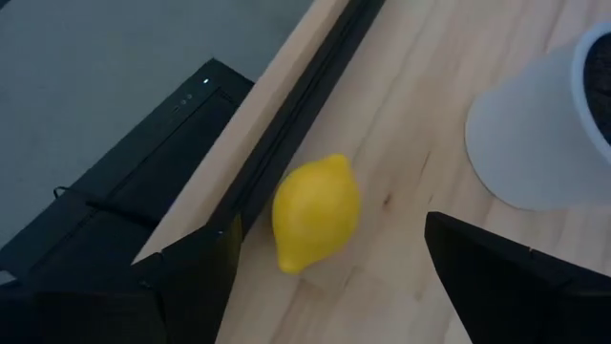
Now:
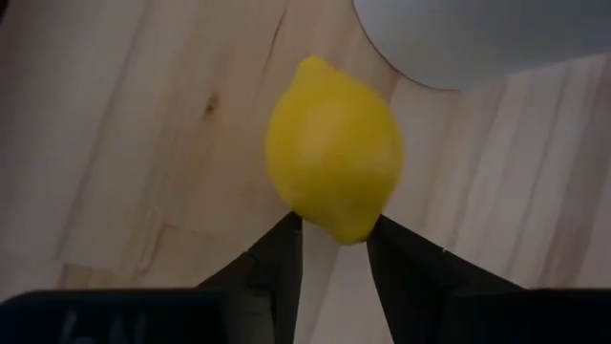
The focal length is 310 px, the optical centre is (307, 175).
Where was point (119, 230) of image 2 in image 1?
[331, 265]
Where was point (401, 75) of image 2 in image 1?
[495, 197]
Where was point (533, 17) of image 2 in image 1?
[586, 180]
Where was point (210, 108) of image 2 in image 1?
[386, 202]
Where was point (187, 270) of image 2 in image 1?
[362, 299]
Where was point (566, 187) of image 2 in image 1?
out of view
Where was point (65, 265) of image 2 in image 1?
[300, 279]
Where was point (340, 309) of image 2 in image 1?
out of view
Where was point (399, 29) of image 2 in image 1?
[500, 172]
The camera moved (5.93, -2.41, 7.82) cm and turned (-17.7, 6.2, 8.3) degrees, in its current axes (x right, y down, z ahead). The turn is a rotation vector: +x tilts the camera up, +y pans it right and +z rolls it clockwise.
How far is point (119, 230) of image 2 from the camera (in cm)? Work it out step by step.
In image 1: (331, 265)
Lens distortion: small
Without the rotation = (331, 265) rotated by (17.7, -6.2, -8.3) degrees = (302, 165)
Disparity in x = 302 − 119 = 183 px
Pixels from centre = 302 − 307 = -5 px
Depth = (focal length × move right − pixels from centre × move ahead) / disparity = (310 × 5.93 − (-5) × 7.82) / 183 = (1838.3 − (-39.1)) / 183 = 1877.4 / 183 = 10.3 cm
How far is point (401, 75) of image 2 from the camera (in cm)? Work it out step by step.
In image 1: (495, 197)
Lens distortion: small
Without the rotation = (495, 197) rotated by (17.7, -6.2, -8.3) degrees = (452, 77)
Disparity in x = 452 − 401 = 51 px
Pixels from centre = 452 − 307 = 145 px
Depth = (focal length × move right − pixels from centre × move ahead) / disparity = (310 × 5.93 − 145 × 7.82) / 51 = (1838.3 − 1133.9) / 51 = 704.4 / 51 = 13.8 cm
